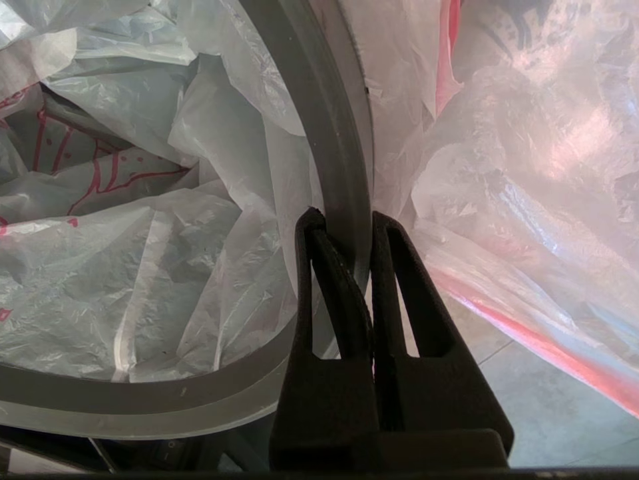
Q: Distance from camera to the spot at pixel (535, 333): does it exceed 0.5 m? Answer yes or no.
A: No.
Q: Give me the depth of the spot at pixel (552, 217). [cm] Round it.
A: 28 cm.
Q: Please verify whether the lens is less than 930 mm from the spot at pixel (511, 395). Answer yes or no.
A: Yes.
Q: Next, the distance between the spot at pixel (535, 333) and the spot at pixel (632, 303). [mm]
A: 66 mm.
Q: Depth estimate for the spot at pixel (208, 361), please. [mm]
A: 196 mm.
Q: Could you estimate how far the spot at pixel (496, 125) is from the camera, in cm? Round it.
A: 27 cm.
